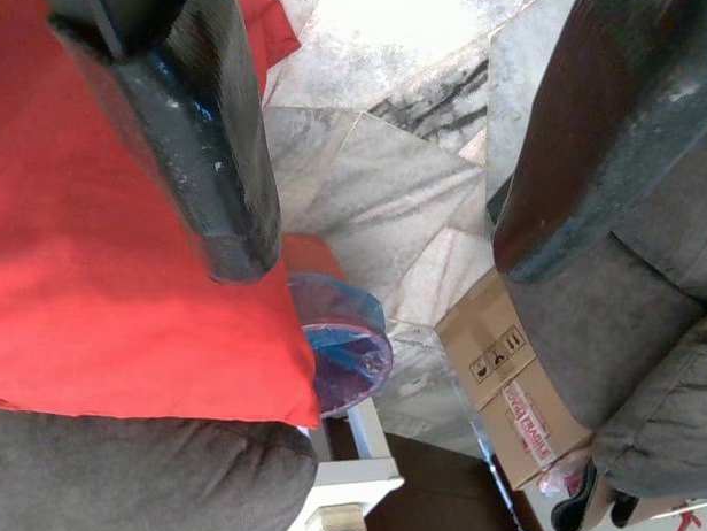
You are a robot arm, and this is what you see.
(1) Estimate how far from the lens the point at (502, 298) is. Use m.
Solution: about 1.035 m
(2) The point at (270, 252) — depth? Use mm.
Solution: about 91 mm
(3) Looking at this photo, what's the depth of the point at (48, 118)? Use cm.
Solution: about 27.0 cm
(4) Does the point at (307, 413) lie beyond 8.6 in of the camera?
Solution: yes
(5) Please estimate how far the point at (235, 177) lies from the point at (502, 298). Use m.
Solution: about 1.038 m
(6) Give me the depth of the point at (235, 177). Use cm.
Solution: about 6.5 cm
